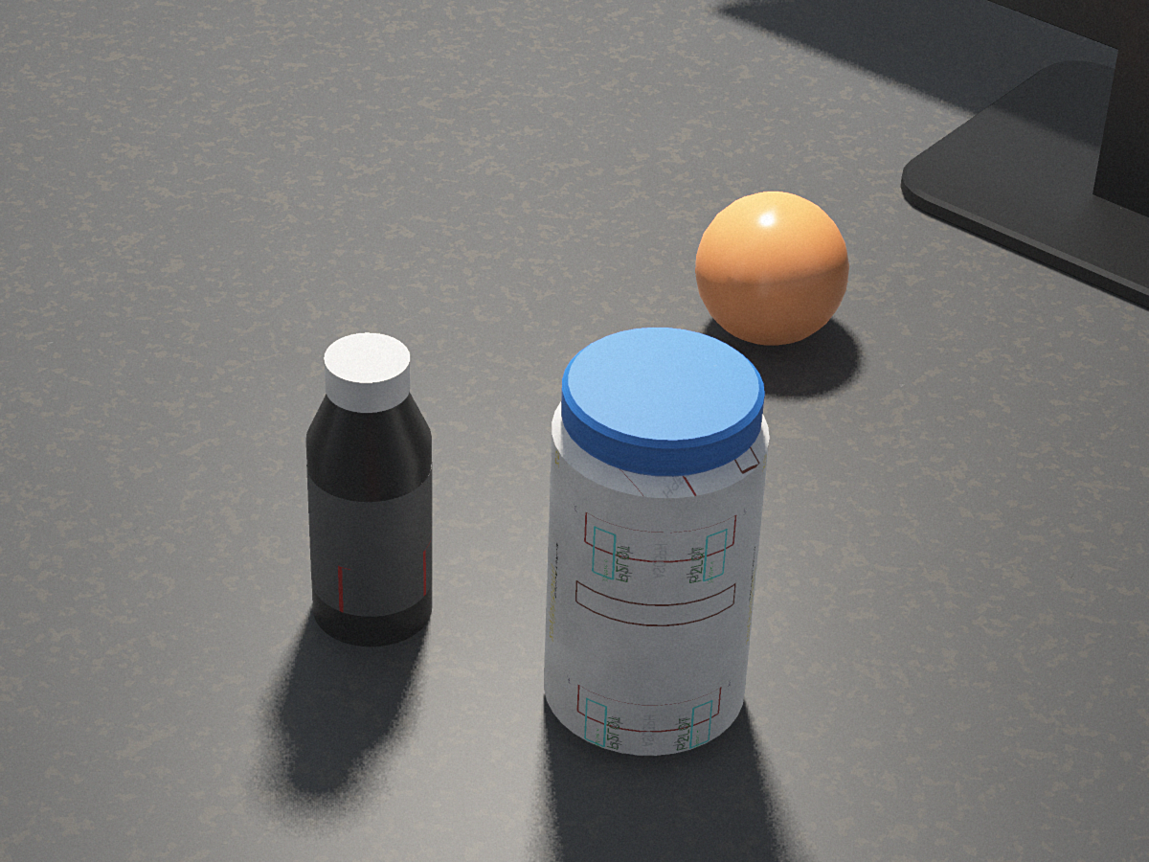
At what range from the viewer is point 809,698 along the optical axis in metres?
0.94

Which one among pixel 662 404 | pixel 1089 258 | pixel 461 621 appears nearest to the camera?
pixel 662 404

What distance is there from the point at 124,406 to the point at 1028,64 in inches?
20.65

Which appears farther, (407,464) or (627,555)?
(407,464)

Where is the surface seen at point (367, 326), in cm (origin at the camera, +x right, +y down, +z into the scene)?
(-9.0, -4.6, 111.6)

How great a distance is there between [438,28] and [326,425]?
18.77 inches

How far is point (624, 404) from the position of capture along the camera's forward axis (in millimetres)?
838

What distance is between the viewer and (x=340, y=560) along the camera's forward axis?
36.56 inches

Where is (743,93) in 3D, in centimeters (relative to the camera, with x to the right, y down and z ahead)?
(8.5, -17.0, 128.9)

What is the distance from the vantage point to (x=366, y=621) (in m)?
0.94

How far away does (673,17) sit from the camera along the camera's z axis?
135.1 centimetres

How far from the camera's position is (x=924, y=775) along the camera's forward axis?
90.6cm

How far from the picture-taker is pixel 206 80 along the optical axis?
1.28 metres

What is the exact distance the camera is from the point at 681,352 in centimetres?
86.2

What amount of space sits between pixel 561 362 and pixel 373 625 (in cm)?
19.7

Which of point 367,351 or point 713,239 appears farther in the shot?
point 713,239

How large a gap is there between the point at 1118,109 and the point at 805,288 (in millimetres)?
201
